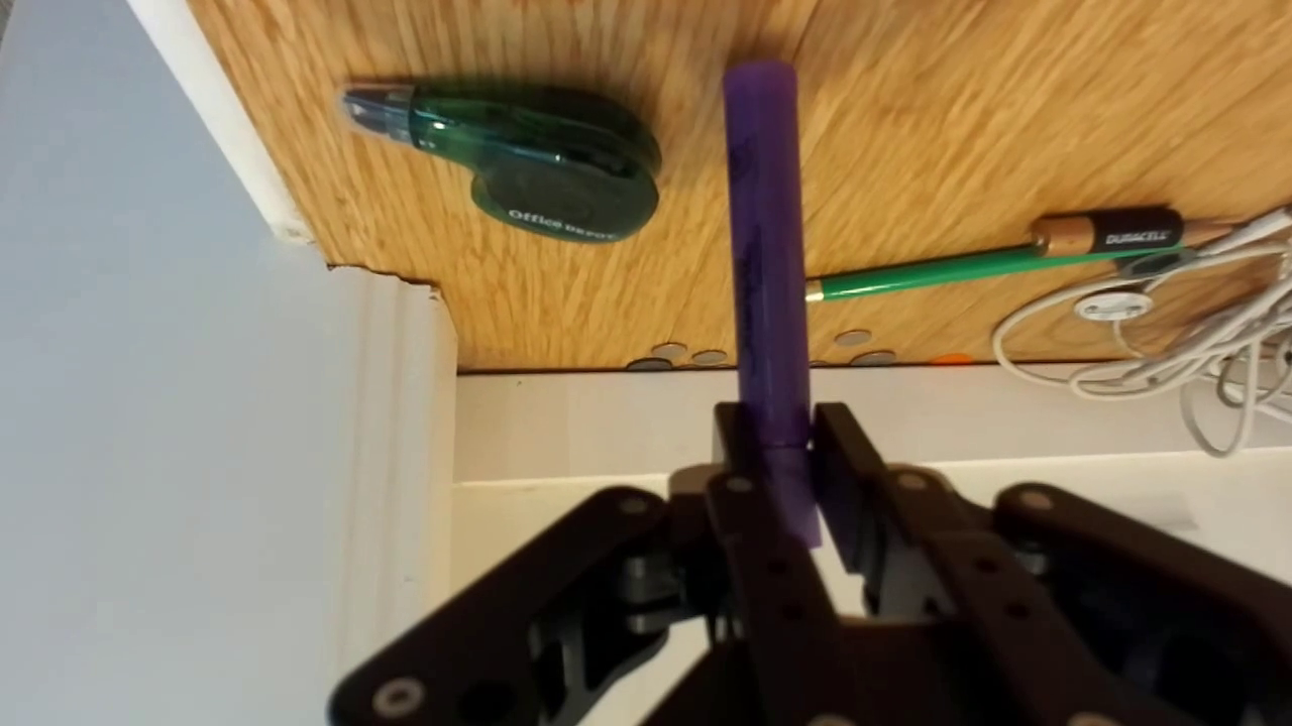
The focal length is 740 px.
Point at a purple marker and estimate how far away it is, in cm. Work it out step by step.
Location: (760, 84)
Edges: (735, 306), (805, 303)
Size in pixels = √((805 - 735)² + (306 - 303)²) = 70 px
True size ≈ 1.5 cm
Depth = focal length × true size / size in pixels = 740 × 1.5 / 70 = 15.9 cm
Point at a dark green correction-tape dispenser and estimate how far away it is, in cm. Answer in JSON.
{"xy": [558, 149], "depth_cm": 18.6}
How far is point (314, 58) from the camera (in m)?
0.180
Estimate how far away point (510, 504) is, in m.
0.361
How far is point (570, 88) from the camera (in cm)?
19.3
